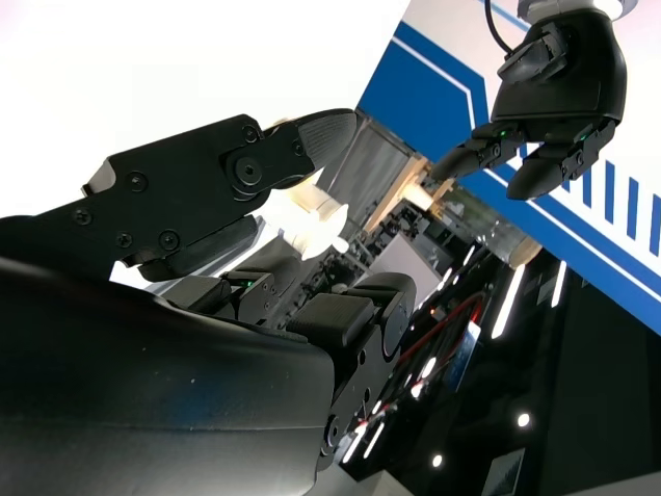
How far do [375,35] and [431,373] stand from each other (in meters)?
4.629

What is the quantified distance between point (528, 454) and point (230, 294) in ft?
12.582

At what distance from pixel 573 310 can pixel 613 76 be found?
423.6 cm

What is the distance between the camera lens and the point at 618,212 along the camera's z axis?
92.7 centimetres

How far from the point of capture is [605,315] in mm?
3534

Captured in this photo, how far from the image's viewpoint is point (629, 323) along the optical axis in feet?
10.853

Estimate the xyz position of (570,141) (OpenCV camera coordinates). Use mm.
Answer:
(159, -71, 269)

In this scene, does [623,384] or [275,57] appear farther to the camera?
[623,384]

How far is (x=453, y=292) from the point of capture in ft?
18.276

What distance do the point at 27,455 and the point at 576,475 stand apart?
363.1cm

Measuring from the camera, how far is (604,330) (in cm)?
344.6

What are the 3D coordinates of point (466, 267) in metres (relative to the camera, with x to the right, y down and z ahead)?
(1.851, 0.270, 5.577)

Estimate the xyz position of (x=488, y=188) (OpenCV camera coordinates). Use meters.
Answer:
(0.433, -0.162, 1.115)

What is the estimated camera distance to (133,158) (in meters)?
0.070

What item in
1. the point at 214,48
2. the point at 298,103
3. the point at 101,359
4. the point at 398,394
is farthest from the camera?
the point at 398,394

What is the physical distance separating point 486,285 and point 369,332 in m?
5.408

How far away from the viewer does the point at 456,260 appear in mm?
5576

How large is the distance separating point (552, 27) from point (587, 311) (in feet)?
13.570

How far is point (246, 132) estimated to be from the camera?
84 millimetres

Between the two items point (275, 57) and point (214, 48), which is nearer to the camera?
point (214, 48)

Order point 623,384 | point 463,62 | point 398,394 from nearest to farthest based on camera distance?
point 463,62 → point 623,384 → point 398,394

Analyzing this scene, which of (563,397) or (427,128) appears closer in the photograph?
(427,128)

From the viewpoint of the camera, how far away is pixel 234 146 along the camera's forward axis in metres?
0.082
